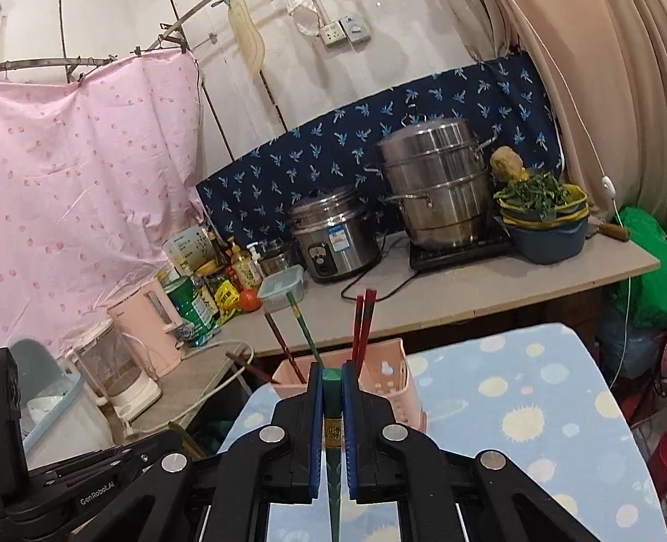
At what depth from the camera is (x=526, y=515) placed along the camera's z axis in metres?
0.044

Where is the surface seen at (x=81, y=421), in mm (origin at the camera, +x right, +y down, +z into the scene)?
(-481, 272, 403)

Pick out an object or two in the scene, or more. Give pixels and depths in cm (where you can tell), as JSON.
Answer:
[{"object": "green chopstick", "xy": [333, 467]}, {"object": "basket", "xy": [383, 375], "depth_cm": 42.2}]

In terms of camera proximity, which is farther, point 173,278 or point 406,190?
point 173,278

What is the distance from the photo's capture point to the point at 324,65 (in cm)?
106.3

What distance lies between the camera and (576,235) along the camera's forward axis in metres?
0.553

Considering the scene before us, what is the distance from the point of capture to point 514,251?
0.734 m

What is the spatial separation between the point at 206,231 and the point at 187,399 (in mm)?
916

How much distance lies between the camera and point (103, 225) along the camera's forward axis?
0.820m

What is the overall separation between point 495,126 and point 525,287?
0.647 metres

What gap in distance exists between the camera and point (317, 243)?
934 millimetres

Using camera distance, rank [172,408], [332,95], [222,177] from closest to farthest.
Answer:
[172,408] → [332,95] → [222,177]

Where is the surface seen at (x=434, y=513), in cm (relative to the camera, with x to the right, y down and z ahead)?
(2.0, 4.7, 4.5)

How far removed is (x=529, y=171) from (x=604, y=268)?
44.8 cm

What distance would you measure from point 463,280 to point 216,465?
0.725 m

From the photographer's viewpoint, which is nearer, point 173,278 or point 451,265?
point 451,265

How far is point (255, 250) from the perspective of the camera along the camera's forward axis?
128.6 centimetres

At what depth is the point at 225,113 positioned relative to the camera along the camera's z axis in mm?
1225
